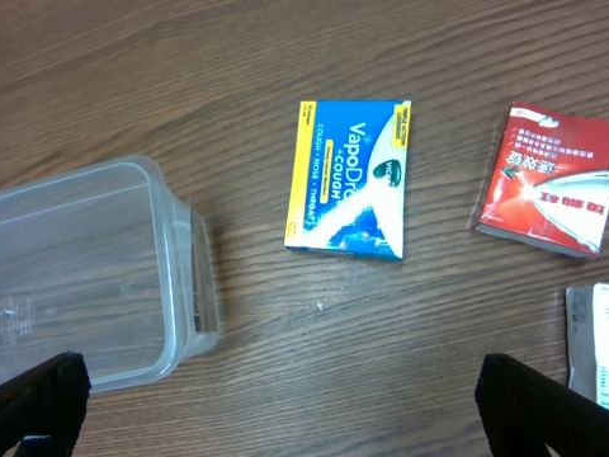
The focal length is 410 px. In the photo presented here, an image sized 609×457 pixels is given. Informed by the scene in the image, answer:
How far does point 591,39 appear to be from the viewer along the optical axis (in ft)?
1.03

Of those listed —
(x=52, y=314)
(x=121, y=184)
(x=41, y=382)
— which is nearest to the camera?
(x=41, y=382)

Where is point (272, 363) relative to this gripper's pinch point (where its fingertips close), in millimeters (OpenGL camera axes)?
(-17, -64, -205)

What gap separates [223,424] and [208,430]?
0.042 feet

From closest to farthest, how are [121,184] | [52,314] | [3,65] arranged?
[121,184]
[52,314]
[3,65]

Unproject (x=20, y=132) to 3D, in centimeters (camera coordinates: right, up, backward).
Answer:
(-28.0, 9.5, -38.6)

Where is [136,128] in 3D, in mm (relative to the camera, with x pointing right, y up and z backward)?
(-153, 91, -363)

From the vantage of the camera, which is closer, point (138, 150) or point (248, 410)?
point (248, 410)

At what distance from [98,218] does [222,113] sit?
0.445 ft

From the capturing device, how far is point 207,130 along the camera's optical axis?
1.150ft

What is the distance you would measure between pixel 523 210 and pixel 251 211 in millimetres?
190

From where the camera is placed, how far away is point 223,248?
325 mm

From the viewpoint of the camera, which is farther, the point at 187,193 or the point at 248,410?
the point at 187,193

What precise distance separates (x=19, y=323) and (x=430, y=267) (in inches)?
13.55

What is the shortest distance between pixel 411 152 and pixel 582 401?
0.26 m

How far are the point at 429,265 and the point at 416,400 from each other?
9.1 cm

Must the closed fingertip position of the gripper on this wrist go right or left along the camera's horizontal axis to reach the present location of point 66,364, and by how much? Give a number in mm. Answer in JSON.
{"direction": "left", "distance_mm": 44}

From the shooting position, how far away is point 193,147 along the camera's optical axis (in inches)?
13.75

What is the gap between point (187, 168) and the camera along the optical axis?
346mm

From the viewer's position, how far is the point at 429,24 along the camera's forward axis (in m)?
0.34

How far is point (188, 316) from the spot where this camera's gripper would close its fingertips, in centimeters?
15.0

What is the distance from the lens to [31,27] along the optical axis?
1.357 ft

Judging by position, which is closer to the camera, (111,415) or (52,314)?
(111,415)

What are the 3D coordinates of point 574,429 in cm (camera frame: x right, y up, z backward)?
(4.2, -3.2, -6.7)

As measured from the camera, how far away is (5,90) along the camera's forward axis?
1.315 ft

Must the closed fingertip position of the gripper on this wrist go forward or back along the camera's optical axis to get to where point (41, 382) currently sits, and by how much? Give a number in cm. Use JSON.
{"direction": "back", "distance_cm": 1.9}

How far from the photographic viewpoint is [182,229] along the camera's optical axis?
277 millimetres
